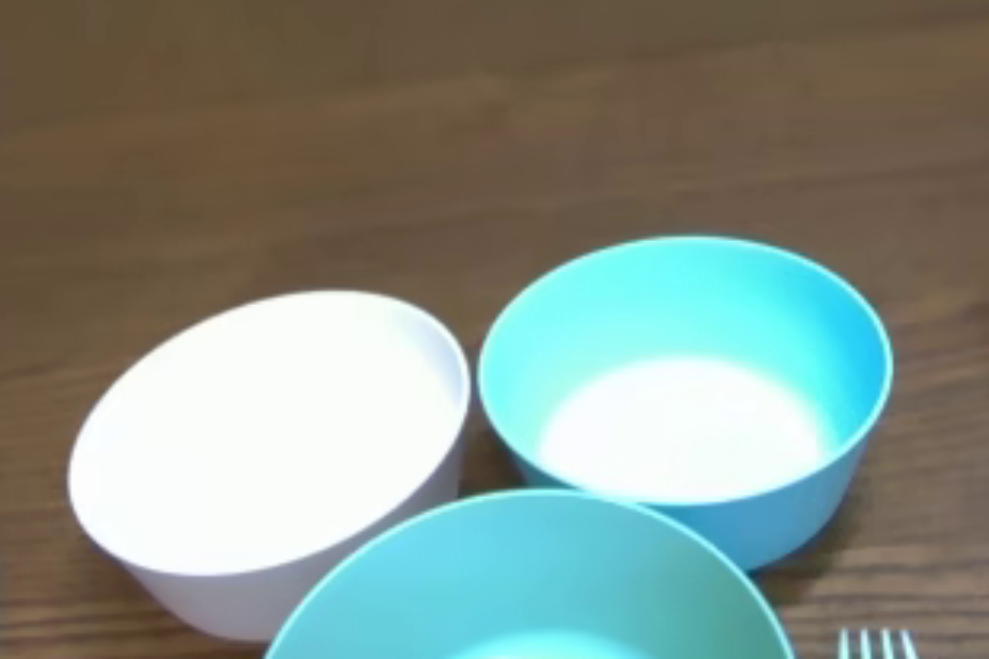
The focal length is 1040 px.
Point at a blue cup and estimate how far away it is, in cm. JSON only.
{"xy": [689, 353], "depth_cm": 37.0}
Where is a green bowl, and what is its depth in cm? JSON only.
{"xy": [542, 641], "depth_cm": 27.3}
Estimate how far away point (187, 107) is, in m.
0.635
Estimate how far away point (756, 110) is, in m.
0.532
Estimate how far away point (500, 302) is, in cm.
42.1
